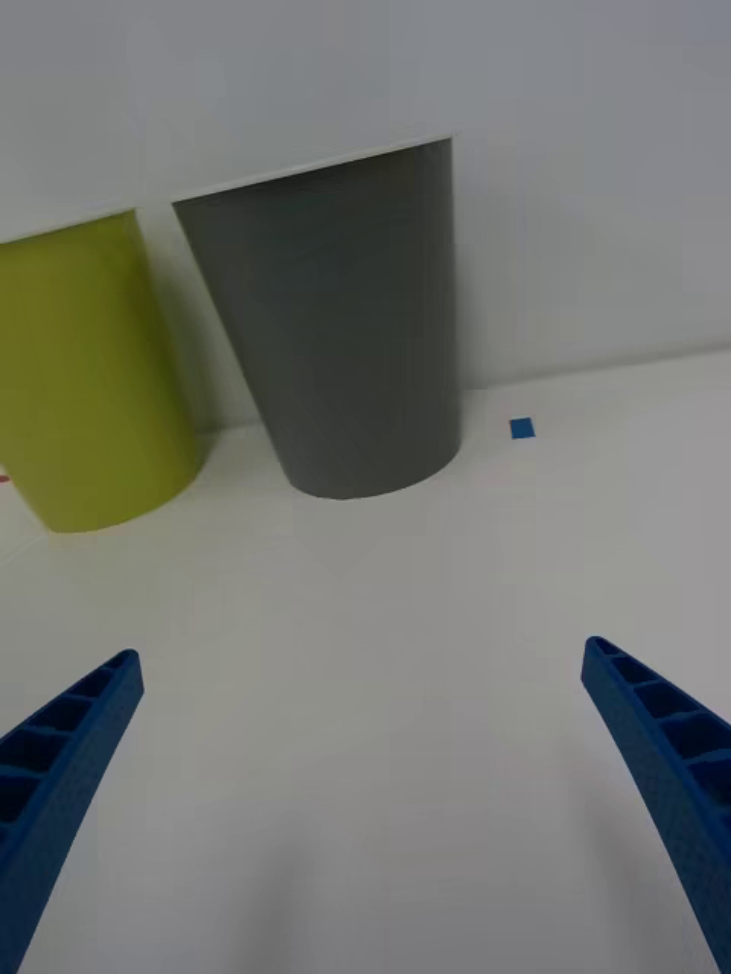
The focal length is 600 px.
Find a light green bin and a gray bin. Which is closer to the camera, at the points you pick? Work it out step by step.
Light green bin: at (82, 381), depth ≈ 44.6 cm
Gray bin: at (351, 335), depth ≈ 39.5 cm
Comparison: 39.5 < 44.6
Closer: gray bin
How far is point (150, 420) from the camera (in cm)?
49.6
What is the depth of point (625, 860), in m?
0.213
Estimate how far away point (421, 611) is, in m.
0.346
